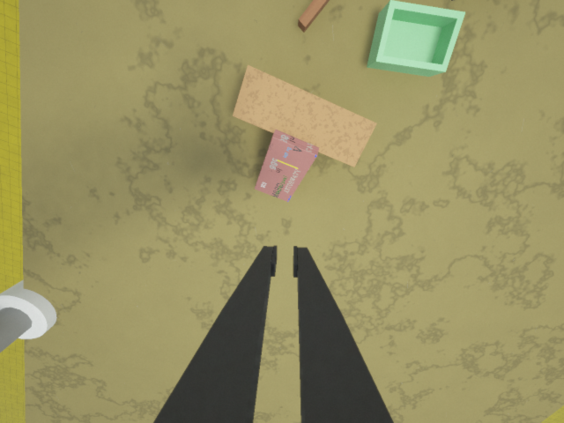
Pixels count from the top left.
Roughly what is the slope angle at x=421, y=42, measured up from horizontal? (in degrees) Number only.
0
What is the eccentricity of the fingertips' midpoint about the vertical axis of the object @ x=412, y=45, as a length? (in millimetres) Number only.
195
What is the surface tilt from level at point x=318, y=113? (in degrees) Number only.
0
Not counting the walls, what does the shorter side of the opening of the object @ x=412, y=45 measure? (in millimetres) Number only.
38
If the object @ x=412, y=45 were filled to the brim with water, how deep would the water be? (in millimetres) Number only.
23
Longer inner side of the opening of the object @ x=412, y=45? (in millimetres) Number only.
61
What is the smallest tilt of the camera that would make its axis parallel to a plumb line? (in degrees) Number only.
21
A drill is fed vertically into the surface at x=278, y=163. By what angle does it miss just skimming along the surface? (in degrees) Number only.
52
